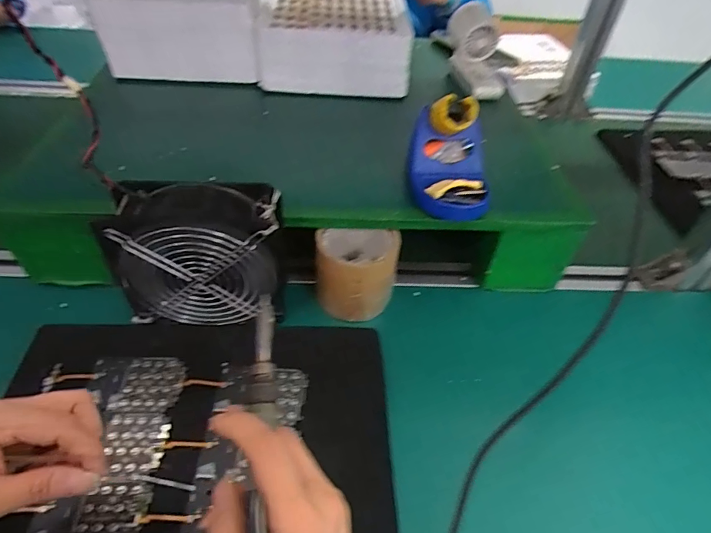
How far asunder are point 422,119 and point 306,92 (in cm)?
23.6

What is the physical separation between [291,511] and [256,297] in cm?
24.8

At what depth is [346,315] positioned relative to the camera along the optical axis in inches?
19.07

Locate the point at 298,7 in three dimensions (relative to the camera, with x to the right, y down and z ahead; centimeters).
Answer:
(-7.9, -36.0, 62.5)

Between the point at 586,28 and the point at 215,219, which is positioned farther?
the point at 586,28

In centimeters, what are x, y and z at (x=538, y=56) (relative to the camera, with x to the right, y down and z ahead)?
(38.0, -43.7, 93.7)

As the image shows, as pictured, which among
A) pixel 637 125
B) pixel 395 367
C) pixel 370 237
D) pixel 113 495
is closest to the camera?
pixel 113 495

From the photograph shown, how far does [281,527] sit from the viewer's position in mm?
224

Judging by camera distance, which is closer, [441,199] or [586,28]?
[441,199]

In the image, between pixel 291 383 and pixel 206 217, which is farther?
pixel 291 383

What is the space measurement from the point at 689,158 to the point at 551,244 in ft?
1.406

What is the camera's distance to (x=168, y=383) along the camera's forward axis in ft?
1.362

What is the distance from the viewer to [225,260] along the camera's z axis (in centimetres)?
40.7

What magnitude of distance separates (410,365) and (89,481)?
1.192 feet

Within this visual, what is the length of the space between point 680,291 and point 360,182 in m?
0.446

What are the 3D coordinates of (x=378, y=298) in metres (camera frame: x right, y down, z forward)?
(0.024, 0.034, 0.474)

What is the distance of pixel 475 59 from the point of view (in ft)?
2.117

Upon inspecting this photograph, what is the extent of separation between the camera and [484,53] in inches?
25.03

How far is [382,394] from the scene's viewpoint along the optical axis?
0.427m

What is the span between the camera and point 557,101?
811 mm

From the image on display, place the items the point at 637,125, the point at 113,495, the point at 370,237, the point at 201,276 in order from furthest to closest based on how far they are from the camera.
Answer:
the point at 637,125, the point at 370,237, the point at 201,276, the point at 113,495

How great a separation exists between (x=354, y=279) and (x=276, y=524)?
0.249 metres

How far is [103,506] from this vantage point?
1.124 feet
